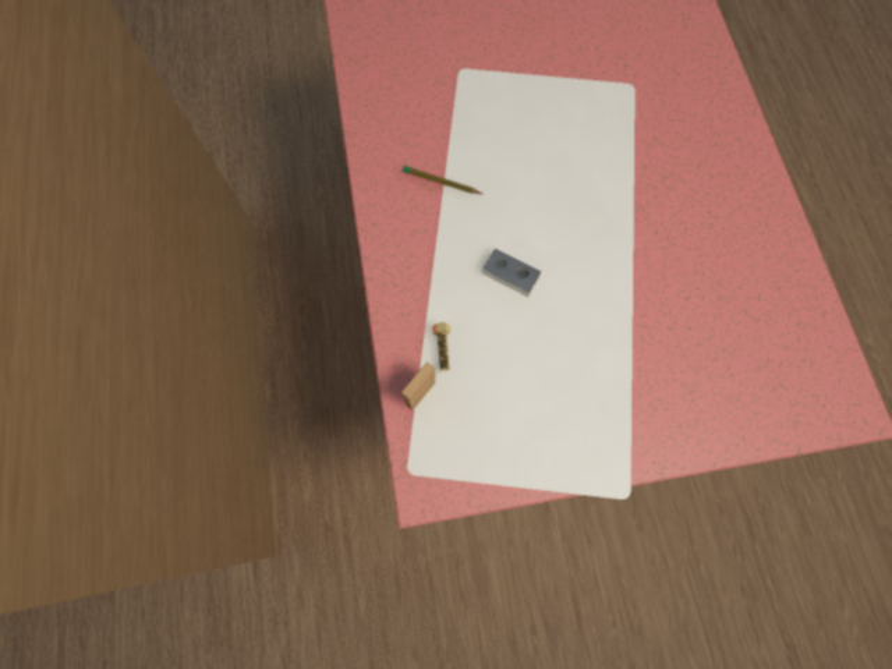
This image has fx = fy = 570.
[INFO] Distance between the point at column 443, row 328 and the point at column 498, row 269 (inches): 4
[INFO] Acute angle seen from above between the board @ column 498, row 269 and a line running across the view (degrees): 29
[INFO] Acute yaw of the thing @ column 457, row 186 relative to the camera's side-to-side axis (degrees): 20
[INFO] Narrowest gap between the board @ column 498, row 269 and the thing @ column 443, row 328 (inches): 3
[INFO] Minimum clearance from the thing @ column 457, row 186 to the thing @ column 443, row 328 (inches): 7
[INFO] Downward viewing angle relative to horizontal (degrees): 72
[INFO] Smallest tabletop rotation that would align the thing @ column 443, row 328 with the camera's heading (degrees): 5
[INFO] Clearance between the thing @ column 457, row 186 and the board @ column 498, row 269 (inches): 3
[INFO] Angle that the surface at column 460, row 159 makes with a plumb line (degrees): 90
